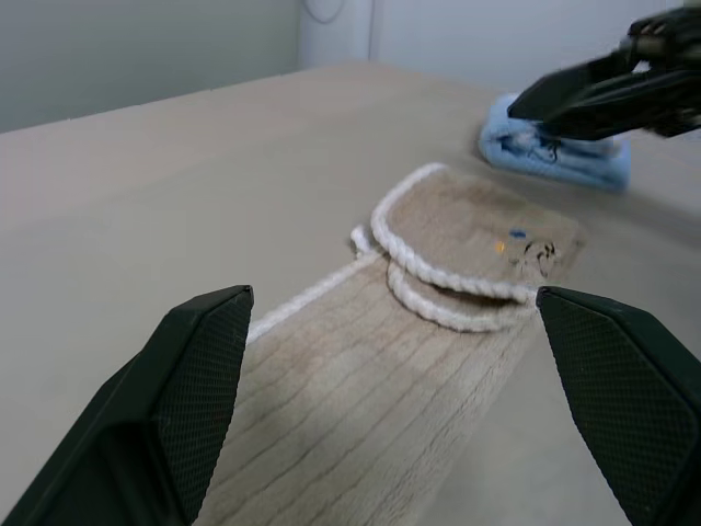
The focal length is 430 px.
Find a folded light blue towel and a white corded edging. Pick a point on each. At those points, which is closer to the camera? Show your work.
Folded light blue towel: pixel (552, 152), depth ≈ 37.7 cm
White corded edging: pixel (425, 270), depth ≈ 24.4 cm
Depths: 24.4 < 37.7
Closer to the camera: white corded edging
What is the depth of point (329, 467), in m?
0.159
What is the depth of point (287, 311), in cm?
22.9
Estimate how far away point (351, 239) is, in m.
0.291
